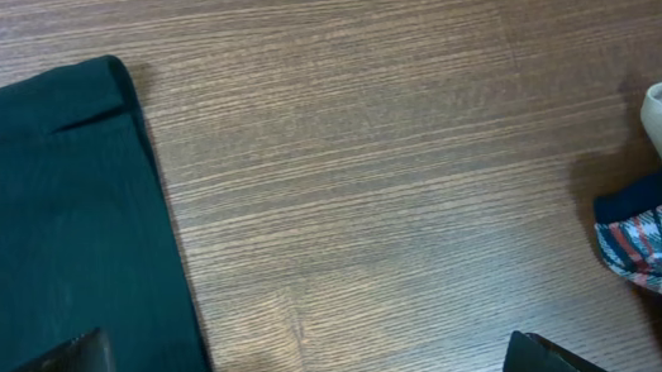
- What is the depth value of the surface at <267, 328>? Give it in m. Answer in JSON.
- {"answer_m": 0.223}
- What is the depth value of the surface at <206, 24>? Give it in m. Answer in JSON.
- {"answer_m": 0.246}
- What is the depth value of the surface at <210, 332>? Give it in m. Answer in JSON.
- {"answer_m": 0.220}
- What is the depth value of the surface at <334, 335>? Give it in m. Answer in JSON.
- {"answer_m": 0.225}
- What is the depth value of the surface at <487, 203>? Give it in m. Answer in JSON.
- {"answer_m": 0.244}
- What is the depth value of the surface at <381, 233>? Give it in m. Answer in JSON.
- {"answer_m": 0.236}
